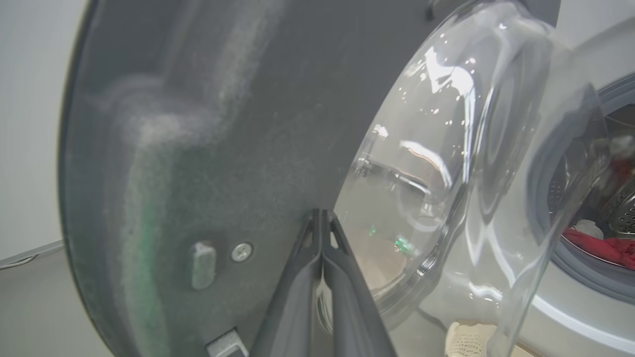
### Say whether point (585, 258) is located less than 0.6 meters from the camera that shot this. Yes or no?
Yes

